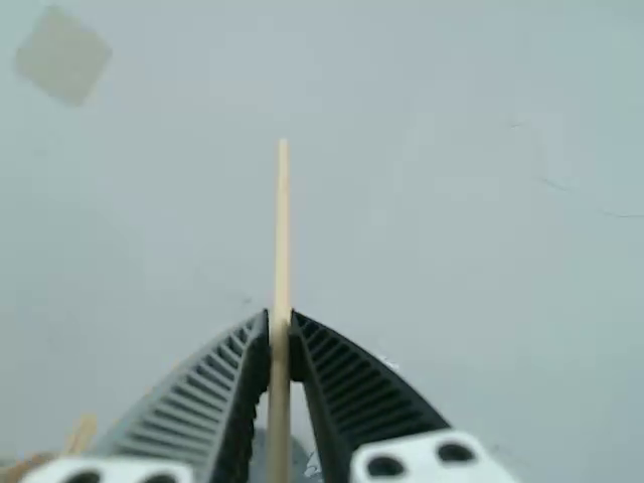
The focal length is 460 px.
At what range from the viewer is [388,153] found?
527mm

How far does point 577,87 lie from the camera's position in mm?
554

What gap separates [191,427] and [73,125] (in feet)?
1.395

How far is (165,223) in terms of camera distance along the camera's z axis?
0.483m

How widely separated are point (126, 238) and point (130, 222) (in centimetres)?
1.8

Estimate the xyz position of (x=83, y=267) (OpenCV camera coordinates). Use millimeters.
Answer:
(-235, 32, 472)

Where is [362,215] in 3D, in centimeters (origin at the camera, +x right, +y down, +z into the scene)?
(6.0, -2.3, 53.7)

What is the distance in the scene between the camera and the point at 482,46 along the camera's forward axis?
0.523 metres

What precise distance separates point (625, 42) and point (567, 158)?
15.4cm

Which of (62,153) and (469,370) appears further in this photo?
(469,370)

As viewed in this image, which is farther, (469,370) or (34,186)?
(469,370)

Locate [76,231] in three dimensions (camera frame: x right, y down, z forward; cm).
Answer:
(-23.5, -0.4, 46.0)

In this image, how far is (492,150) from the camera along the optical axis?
0.550 metres

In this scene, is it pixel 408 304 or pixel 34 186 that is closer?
pixel 34 186

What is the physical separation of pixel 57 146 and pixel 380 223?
34.6 centimetres

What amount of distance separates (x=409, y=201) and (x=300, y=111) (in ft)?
0.546

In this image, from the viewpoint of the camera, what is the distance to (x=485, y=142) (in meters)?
0.546

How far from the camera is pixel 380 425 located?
0.085 meters

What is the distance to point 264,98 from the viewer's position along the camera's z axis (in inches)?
18.89

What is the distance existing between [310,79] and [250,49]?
2.71 inches

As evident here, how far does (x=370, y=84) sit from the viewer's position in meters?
0.504
